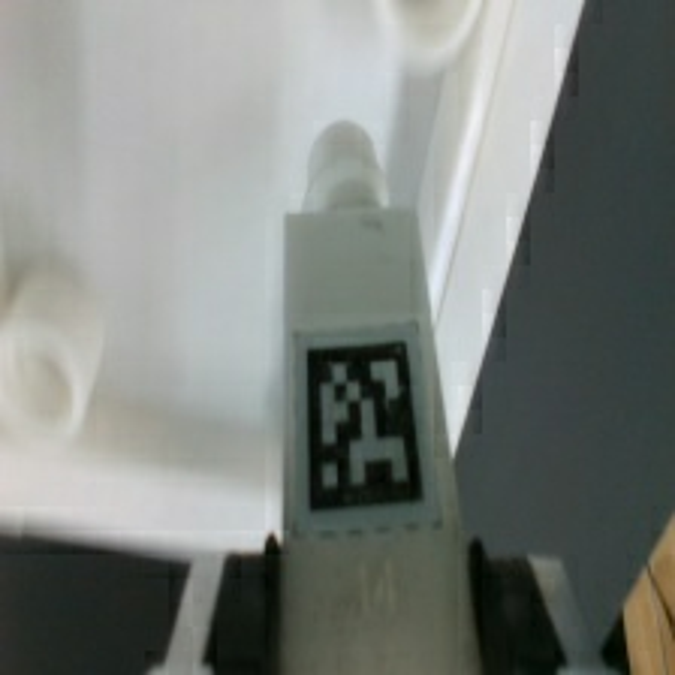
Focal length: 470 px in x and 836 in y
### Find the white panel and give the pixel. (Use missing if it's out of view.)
(152, 212)

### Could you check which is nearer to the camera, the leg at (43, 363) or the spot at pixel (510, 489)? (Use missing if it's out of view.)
the leg at (43, 363)

